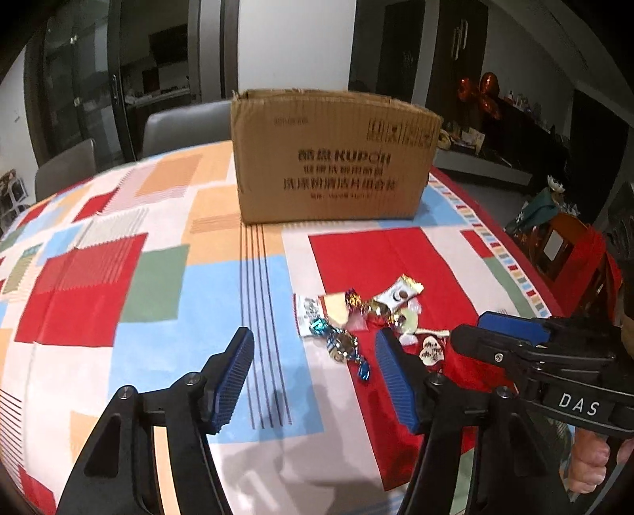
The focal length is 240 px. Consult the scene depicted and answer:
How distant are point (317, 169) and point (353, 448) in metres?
0.258

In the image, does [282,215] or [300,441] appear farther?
[282,215]

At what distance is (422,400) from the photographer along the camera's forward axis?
0.067 metres

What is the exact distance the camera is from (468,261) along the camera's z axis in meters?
0.274

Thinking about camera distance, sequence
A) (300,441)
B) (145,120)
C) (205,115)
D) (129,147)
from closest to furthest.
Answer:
(300,441) → (205,115) → (129,147) → (145,120)

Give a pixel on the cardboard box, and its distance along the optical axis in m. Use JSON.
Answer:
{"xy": [332, 159], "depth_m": 0.238}

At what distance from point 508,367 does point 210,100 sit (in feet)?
5.312

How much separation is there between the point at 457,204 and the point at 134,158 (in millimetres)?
1703

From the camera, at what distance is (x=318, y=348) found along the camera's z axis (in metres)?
0.190

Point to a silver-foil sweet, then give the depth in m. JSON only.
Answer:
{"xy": [341, 344], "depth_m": 0.177}

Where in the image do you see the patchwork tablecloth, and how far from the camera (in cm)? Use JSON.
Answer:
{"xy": [150, 277], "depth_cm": 22.6}

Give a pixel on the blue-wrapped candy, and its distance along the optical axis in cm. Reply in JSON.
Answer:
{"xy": [358, 367], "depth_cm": 17.7}

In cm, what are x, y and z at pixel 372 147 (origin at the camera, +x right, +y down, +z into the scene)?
(6.2, -13.0, 23.1)

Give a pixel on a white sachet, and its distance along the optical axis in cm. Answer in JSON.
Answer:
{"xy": [308, 313], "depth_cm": 20.5}

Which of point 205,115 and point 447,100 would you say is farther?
point 447,100

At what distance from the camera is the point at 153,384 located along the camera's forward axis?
15.1 cm

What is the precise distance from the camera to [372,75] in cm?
253.9

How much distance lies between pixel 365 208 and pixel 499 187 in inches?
130.53

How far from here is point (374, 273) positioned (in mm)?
250

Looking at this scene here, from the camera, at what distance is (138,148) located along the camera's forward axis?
7.857 ft

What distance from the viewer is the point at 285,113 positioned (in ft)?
0.639

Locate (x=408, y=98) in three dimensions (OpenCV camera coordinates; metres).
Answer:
(1.044, -1.899, 2.058)
